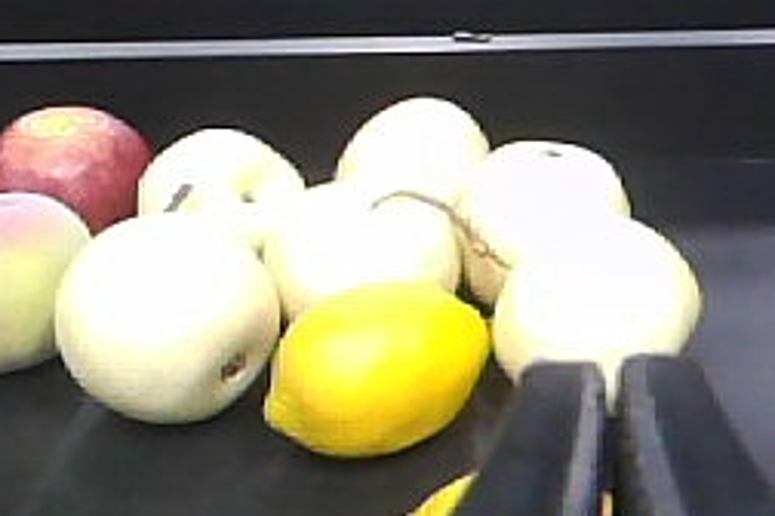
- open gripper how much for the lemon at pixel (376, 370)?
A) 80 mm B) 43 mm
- A
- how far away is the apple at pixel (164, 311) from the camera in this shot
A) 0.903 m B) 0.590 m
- B
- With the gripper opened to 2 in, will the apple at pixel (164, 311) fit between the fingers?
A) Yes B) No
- B
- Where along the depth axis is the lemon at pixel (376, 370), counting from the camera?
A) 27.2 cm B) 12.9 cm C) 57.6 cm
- C
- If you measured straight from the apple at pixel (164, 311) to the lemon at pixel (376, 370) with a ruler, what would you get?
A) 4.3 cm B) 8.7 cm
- B
